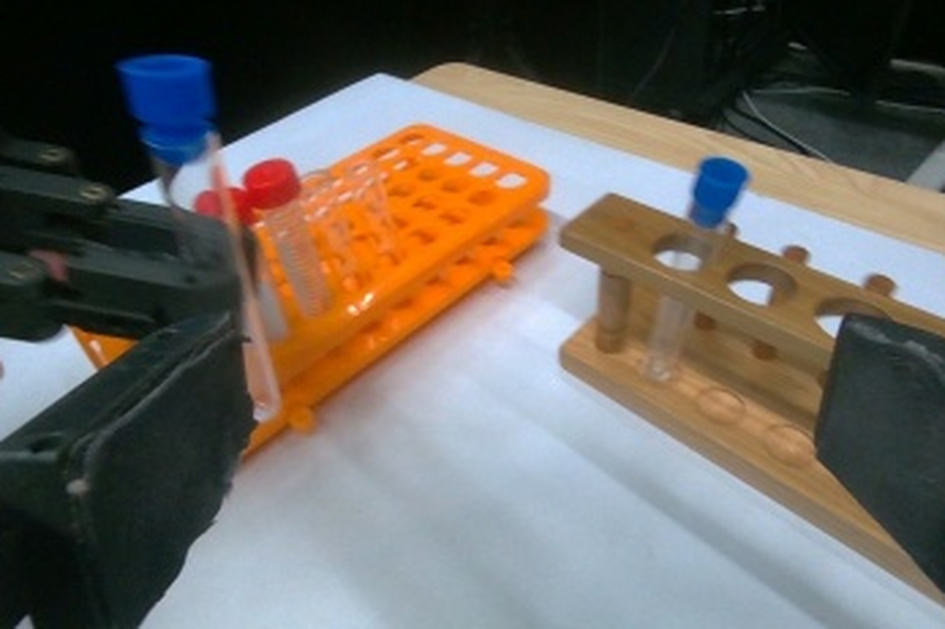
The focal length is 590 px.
Length of the blue cap at (723,178)? No need to be exact. Tell me briefly.
=> Maybe 2 centimeters.
is the blue cap at (723,178) thinner than 3 centimeters across
=> Yes.
